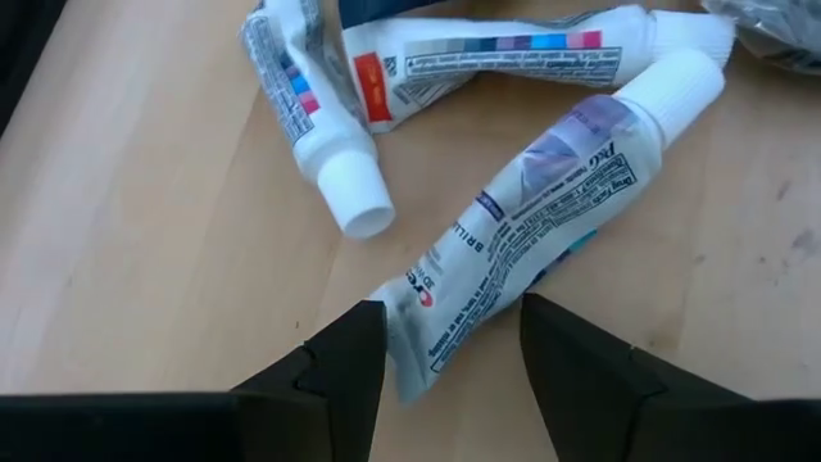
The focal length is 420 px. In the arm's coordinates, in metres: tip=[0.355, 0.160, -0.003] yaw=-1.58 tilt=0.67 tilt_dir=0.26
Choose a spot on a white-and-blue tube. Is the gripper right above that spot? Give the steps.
White-and-blue tube: pixel (539, 218)
Spot straight below the gripper: (452, 307)
Offset right in the image ≈ 0.023 m
Offset up in the image ≈ 0.017 m
Image right, in the arm's axes = (cos(yaw), sin(yaw)) = (cos(-1.58), sin(-1.58)) = (-0.009, -1.000)
Image up, in the arm's axes = (-sin(yaw), cos(yaw)) = (1.000, -0.009)
Move = offset right · image right + offset up · image up = 0.023 · (-0.009, -1.000) + 0.017 · (1.000, -0.009) = (0.017, -0.023) m
New position = tip + move = (0.355, 0.160) + (0.017, -0.023) = (0.372, 0.137) m
Distance to move = √(0.017² + (-0.023)²) = 0.029 m
Lined up (within 0.02 m)? 0.029 ≥ 0.02, so no
